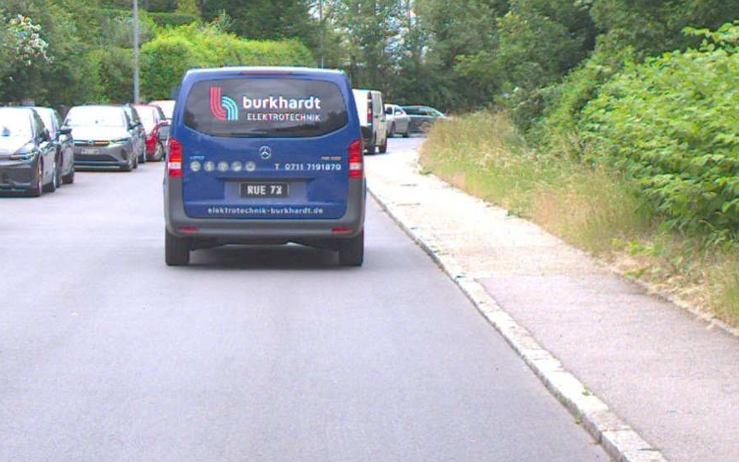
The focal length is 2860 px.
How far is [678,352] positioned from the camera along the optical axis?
1734 cm

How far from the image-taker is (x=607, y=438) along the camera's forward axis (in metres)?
13.5

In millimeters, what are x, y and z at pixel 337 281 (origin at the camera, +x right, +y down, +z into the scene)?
(-277, 442, 24886)

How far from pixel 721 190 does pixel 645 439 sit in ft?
28.3

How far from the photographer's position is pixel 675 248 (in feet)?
78.3

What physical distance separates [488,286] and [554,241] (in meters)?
6.83

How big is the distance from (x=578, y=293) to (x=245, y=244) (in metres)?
4.43

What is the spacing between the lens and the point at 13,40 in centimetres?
6633

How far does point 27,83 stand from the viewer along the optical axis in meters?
75.5

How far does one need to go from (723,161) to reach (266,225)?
5.81 m

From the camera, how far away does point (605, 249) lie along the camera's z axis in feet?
92.8

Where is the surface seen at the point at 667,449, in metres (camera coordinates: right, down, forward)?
(1.29, 0.94, 12.54)

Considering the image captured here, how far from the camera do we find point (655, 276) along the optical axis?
71.9 feet

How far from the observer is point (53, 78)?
76.0 meters

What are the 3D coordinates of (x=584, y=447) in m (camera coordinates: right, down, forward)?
(0.97, 0.98, 13.12)

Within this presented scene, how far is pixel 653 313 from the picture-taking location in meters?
20.3
